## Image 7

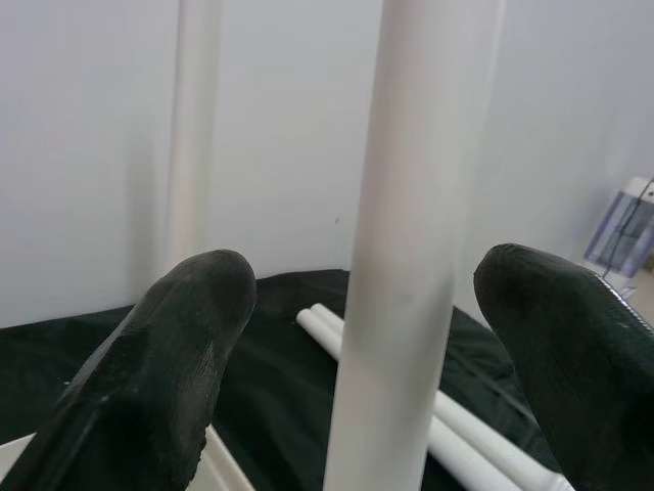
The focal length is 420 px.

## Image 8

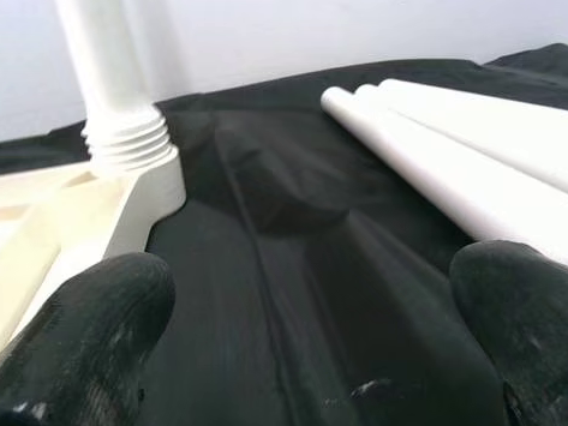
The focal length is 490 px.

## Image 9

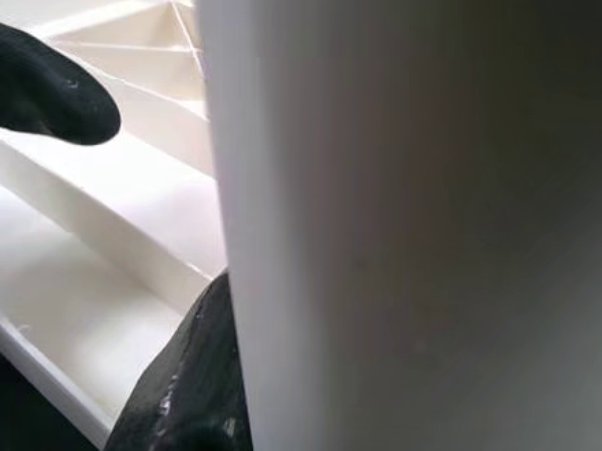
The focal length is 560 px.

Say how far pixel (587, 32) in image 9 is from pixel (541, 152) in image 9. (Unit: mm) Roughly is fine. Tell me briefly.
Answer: It comes to 10mm.
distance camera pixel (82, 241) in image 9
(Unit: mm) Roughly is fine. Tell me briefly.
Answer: 224mm or so.
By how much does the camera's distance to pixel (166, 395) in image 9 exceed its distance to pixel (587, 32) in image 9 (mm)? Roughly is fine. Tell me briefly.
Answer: 23mm, approximately.
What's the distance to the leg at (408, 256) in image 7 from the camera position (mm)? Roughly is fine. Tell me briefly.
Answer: I'd say 94mm.
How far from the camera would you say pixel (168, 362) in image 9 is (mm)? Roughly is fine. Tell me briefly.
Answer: 67mm.
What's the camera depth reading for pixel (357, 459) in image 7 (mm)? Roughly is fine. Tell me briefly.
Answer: 110mm from the camera.
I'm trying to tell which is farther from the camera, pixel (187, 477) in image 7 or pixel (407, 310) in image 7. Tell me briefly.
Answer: Probably pixel (407, 310) in image 7.
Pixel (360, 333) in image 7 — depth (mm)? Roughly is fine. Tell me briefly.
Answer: About 103mm from the camera.
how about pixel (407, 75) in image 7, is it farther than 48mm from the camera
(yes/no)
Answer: yes
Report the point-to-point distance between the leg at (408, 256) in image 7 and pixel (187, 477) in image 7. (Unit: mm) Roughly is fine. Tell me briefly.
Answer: Close to 61mm.
